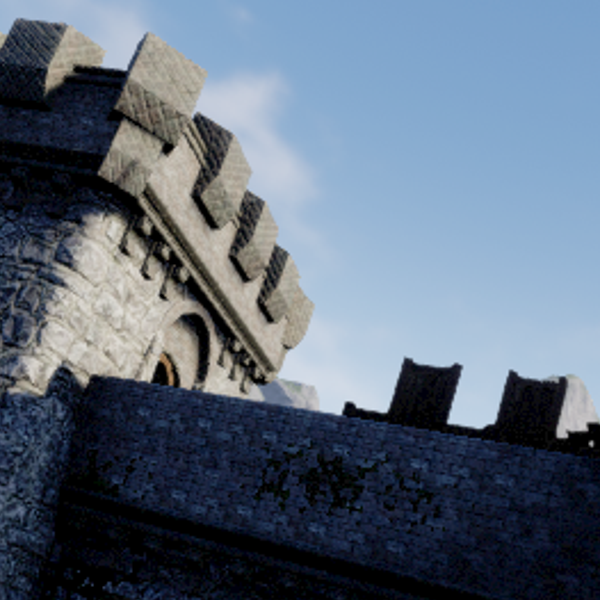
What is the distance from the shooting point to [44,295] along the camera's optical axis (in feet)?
50.7

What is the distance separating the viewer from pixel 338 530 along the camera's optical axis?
12.1m

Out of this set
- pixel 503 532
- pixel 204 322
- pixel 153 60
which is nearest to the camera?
pixel 503 532

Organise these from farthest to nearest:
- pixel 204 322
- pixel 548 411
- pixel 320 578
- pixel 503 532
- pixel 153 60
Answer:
pixel 204 322, pixel 153 60, pixel 548 411, pixel 320 578, pixel 503 532

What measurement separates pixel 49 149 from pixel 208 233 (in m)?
4.15

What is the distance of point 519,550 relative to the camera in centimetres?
1067

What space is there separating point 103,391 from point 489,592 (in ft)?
30.1

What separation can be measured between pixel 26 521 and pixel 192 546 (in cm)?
328

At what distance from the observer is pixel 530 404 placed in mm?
12870

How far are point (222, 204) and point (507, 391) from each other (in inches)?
347

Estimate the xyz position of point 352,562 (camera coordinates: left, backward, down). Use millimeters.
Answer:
(-877, -11591, 4404)

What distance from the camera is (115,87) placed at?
16947mm

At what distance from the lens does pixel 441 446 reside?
39.7 ft

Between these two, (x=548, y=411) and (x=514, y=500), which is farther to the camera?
(x=548, y=411)

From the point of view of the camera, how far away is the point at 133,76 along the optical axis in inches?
638

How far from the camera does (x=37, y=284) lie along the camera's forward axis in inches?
615

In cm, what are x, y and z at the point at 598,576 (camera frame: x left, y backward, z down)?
(-449, -1000, 411)

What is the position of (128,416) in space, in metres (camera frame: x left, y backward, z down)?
(3.48, -15.20, 2.49)

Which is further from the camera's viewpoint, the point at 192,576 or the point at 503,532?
the point at 192,576

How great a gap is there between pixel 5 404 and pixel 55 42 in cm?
772

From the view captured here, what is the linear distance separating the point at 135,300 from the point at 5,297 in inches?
111

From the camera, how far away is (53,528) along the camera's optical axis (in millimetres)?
14866
